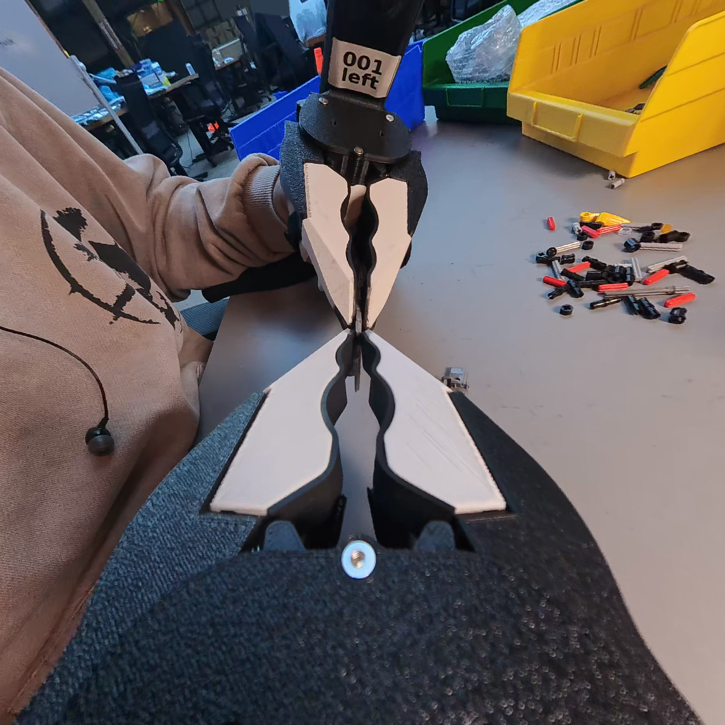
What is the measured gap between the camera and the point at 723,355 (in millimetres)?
167

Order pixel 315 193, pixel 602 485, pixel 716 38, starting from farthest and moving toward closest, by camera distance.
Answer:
pixel 716 38
pixel 315 193
pixel 602 485

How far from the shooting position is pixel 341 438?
20.3 centimetres

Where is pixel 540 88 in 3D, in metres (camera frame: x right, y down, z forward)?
(0.220, -0.340, 0.377)

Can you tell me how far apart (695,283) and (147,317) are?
1.286ft

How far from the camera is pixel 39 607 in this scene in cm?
16.1

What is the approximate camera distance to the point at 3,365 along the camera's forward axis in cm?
16.3

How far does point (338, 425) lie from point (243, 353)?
0.443 feet

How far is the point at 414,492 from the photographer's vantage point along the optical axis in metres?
0.07

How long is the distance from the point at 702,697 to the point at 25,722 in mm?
182

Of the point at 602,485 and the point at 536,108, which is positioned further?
the point at 536,108

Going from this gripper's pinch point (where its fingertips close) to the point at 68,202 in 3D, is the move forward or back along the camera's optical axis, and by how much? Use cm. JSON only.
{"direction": "forward", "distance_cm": 8.7}

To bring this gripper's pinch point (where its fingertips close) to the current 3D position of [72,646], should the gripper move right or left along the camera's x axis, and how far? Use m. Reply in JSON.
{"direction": "left", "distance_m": 0.044}

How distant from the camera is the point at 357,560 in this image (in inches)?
2.10

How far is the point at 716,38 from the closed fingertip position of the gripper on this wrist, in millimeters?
325

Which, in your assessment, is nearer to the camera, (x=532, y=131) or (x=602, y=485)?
(x=602, y=485)

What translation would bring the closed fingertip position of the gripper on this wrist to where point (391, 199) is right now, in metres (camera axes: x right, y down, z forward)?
(0.017, -0.083, 0.030)

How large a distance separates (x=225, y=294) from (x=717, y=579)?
0.43 meters

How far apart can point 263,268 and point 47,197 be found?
172mm

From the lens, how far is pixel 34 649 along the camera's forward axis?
164 mm

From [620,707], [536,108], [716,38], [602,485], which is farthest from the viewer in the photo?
[536,108]

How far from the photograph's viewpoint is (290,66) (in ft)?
7.91

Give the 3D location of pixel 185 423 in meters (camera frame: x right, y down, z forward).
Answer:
(-0.133, 0.046, 0.228)

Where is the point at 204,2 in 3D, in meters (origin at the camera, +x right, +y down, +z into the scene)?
(-2.307, -5.274, 4.451)

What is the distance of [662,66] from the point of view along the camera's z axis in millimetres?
382

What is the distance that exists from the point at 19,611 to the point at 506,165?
1.802 ft
